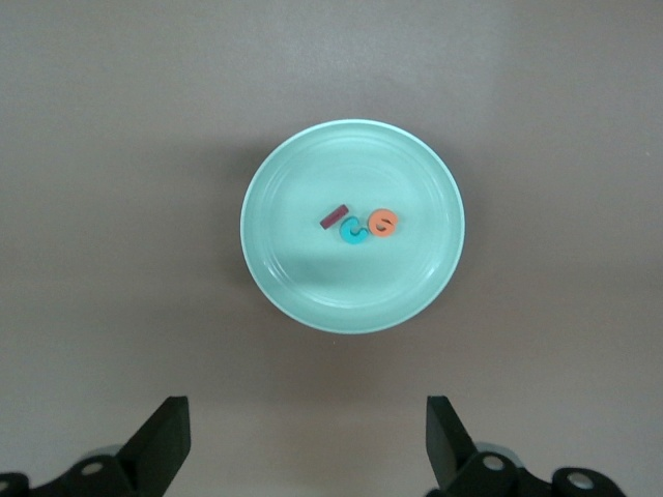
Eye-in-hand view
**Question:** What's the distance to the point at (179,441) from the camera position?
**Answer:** roughly 5.5 in

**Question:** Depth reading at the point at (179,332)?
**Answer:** roughly 16.2 in

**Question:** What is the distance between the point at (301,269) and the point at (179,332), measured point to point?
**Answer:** roughly 5.8 in

